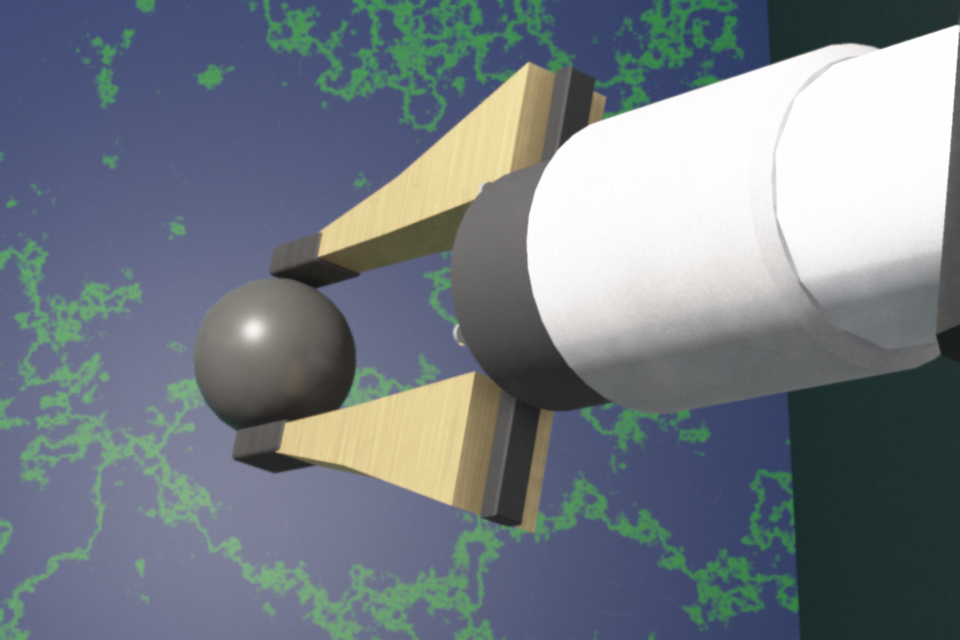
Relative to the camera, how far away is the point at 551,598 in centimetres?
177.9

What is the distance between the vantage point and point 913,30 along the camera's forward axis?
4.087ft

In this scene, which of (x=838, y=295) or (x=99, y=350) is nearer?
(x=838, y=295)

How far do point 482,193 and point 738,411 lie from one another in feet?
3.985

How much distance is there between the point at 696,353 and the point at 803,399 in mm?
1186

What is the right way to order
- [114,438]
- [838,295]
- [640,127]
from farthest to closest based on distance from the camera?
[114,438] > [640,127] > [838,295]

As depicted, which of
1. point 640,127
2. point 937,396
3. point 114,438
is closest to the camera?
point 640,127

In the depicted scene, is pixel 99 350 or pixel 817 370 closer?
pixel 817 370

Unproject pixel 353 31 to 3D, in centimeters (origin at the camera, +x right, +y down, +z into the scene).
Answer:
(-8.7, -19.9, 185.9)

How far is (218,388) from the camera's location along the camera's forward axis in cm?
69.4

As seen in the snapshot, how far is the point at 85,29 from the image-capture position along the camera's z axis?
1.860 m

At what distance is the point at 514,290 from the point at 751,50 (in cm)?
130.0

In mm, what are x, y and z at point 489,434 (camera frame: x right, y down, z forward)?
(2, 26, 607)

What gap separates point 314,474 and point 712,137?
1.288m

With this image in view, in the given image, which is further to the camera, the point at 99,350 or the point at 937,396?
the point at 99,350

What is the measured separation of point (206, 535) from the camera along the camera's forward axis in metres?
1.788

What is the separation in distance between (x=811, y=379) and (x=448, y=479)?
101 mm

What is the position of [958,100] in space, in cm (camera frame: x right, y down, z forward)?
(8.4, -3.8, 47.1)

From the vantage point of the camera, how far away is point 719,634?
69.80 inches

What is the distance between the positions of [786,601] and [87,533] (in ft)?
1.527

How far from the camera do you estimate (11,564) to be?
70.29 inches

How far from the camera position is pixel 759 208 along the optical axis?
51.1cm

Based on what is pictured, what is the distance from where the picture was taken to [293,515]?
179.1cm
